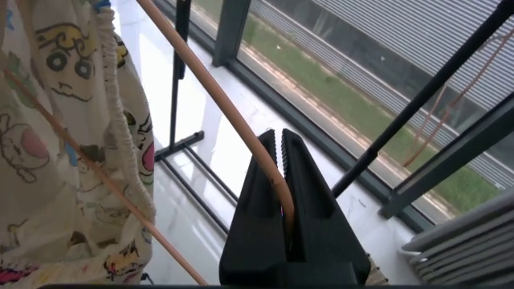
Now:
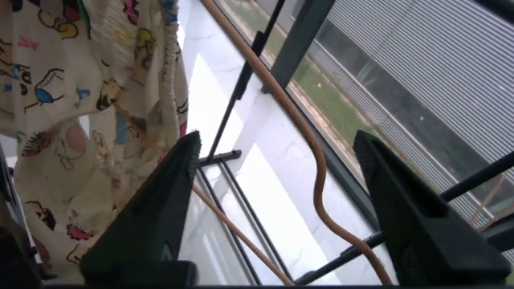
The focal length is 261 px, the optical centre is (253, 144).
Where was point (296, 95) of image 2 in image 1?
[258, 63]
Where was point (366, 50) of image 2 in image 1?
[316, 0]
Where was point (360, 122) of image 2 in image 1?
[325, 75]
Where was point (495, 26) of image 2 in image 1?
out of view
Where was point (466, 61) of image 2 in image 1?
out of view
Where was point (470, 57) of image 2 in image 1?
out of view
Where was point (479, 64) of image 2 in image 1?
out of view
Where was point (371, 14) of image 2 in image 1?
out of view
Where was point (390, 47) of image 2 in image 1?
out of view
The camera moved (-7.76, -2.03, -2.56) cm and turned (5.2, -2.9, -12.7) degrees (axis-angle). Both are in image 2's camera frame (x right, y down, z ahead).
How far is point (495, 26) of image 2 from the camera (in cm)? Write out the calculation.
Match in image 1: out of view, so can't triangulate
Depth ≈ 102.5 cm
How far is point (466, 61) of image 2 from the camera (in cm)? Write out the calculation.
Match in image 1: out of view, so can't triangulate
Depth ≈ 108.4 cm
